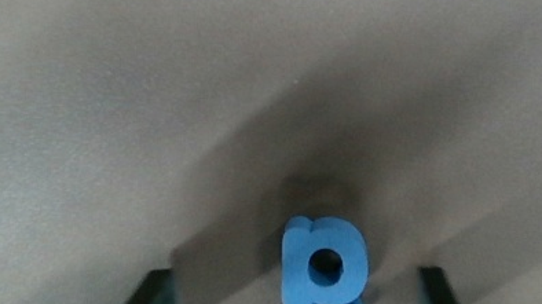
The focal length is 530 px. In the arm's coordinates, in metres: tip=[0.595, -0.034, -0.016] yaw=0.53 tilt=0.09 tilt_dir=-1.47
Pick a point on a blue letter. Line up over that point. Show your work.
Blue letter: pixel (325, 273)
Where the gripper would land: (297, 285)
Offset right in the picture ≈ 0.010 m
Offset up in the picture ≈ 0.015 m
Picture right, in the arm's axes = (cos(yaw), sin(yaw)) = (cos(0.53), sin(0.53)) = (0.863, 0.506)
Picture up, in the arm's axes = (-sin(yaw), cos(yaw)) = (-0.506, 0.863)
Move = offset right × picture right + offset up × picture up = 0.010 × (0.863, 0.506) + 0.015 × (-0.506, 0.863) = (0.001, 0.018) m
New position = tip + move = (0.595, -0.034) + (0.001, 0.018) = (0.596, -0.016) m
Length of the move = √(0.001² + 0.018²) = 0.018 m
Already lined up (within 0.02 m)? 0.018 < 0.02, so yes
